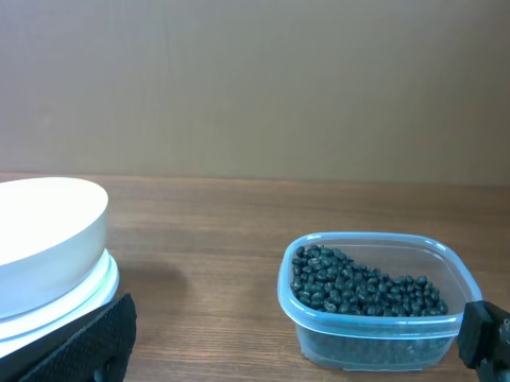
1. Tell me the distance from the camera to the bowl located at (36, 218). I need it in centimetres. Roughly is fine.
Roughly 36 cm from the viewpoint.
2. what's the side-to-side gap from the fingers to the bowl located at (36, 218)
I need it in centimetres. Roughly is fine.
It's 29 cm left.
